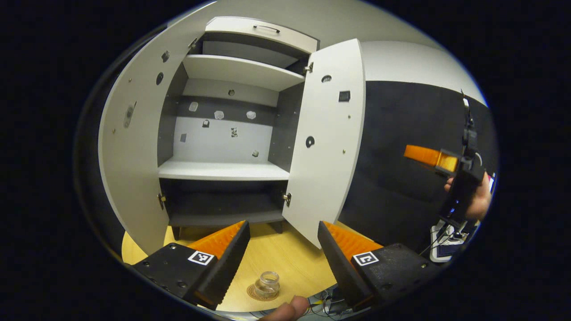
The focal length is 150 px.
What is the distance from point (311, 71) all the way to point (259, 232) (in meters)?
0.80

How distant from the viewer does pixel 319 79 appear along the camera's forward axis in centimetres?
39.7

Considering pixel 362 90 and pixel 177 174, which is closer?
pixel 362 90

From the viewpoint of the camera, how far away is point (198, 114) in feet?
1.75

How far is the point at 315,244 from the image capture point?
373 millimetres

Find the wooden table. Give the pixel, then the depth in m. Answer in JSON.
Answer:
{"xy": [289, 263], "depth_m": 0.403}

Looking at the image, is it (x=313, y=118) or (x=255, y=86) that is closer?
(x=313, y=118)

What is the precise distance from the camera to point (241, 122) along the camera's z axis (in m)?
0.65

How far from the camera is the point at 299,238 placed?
561 mm

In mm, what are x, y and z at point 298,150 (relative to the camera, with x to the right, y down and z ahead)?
(47, -50, 486)

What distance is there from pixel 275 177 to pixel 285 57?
64.9 centimetres

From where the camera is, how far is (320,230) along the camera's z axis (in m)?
0.14

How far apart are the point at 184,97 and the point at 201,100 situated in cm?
9.7

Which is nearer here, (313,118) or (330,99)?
(330,99)

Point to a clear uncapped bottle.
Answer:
[266,283]

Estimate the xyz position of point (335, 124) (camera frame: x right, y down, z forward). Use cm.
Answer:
(13.3, -11.4, 34.6)

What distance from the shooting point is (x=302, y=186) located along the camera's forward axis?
45.6 cm

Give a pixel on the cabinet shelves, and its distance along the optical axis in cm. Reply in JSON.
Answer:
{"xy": [222, 170], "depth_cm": 48.7}

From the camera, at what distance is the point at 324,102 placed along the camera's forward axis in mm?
381

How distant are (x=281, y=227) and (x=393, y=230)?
1.06 m
